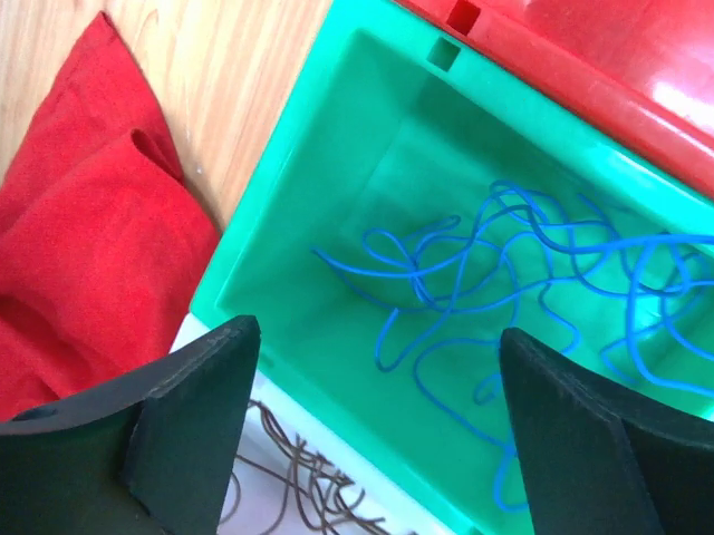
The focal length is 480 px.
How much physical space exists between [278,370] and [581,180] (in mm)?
133

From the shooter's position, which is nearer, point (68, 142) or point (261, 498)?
point (261, 498)

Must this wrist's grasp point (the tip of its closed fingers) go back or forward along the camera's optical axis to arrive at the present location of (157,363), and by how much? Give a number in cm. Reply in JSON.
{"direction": "back", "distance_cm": 4.2}

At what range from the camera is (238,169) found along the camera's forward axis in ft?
0.81

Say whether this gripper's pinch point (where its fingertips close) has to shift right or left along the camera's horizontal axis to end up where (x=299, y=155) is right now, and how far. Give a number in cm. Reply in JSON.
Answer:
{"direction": "left", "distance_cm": 2.4}

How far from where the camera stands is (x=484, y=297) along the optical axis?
0.679 feet

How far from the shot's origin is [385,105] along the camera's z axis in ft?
0.58

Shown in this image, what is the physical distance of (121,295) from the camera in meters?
0.25

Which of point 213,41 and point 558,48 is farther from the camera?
point 213,41

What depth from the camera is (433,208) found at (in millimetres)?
208

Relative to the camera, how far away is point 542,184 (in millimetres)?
188

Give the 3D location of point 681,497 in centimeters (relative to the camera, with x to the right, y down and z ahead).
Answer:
(4.1, 2.9, 5.7)

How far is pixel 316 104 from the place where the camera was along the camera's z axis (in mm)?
138

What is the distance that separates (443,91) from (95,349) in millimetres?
223

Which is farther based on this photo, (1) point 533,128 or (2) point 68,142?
(2) point 68,142

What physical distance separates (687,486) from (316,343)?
0.441 ft

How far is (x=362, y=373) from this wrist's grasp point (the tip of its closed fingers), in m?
0.03

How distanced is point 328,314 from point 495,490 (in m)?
0.09

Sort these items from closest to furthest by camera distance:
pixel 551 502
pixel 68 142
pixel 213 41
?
pixel 551 502
pixel 213 41
pixel 68 142

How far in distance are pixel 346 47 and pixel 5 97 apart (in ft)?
0.90

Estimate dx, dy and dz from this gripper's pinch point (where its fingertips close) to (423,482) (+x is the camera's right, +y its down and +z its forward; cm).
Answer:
(1.4, 4.8, 0.1)

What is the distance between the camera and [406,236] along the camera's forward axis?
0.706 feet

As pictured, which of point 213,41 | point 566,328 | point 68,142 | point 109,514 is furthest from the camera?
point 68,142

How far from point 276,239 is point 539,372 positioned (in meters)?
0.10

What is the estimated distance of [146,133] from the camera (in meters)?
0.24

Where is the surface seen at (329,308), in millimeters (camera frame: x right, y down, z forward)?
(-11, 17, 202)

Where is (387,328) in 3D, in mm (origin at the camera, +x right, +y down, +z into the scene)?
(14, 26, 209)
